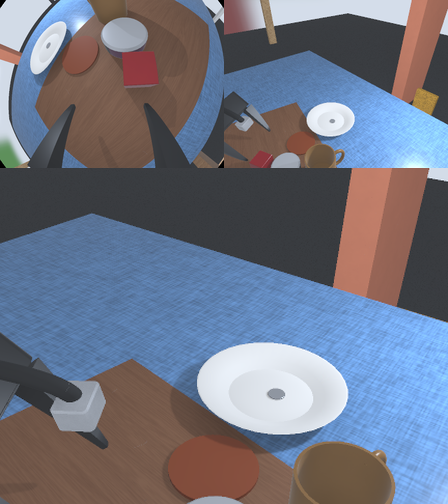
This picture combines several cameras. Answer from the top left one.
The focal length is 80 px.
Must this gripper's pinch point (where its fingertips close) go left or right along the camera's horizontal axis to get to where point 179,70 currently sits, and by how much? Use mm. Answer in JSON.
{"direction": "right", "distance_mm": 141}

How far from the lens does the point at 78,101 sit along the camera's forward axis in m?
0.161

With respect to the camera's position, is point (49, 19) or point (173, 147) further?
point (49, 19)

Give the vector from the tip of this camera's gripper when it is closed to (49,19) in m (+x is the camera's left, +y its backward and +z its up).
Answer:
(0.317, -0.132, 0.364)

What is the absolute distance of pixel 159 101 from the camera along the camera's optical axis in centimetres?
13.3

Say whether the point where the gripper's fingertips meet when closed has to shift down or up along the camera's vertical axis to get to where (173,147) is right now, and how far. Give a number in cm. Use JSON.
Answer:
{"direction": "down", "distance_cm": 3.0}

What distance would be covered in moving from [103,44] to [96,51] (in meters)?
0.022

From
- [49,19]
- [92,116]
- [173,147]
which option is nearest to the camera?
[173,147]

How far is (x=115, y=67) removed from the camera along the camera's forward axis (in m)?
0.155

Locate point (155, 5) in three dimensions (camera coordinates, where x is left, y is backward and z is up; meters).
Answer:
(-0.136, -0.156, 0.247)

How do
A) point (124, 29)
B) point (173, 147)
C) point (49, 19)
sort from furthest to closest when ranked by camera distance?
point (49, 19) > point (124, 29) > point (173, 147)

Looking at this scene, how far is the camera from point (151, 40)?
5.82 inches

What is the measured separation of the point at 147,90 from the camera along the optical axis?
13.9 centimetres

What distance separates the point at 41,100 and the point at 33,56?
0.172 m

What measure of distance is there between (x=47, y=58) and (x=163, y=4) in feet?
1.374

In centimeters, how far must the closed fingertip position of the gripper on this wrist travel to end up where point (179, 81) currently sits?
14.2

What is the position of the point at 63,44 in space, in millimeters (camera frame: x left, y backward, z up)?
(139, -193, 114)

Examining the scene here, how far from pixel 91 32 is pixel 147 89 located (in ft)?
0.608

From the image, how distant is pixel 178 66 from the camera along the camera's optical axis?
0.431 ft

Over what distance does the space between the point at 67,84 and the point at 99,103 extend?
0.087m

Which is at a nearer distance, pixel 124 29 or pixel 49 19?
pixel 124 29

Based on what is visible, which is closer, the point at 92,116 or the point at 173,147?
the point at 173,147

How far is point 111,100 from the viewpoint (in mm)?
149

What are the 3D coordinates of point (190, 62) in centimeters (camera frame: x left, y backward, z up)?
(-17.6, -12.5, 4.8)

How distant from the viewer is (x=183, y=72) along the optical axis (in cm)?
12.8

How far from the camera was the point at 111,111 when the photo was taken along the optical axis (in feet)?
0.482

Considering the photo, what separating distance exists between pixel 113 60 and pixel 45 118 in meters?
0.246
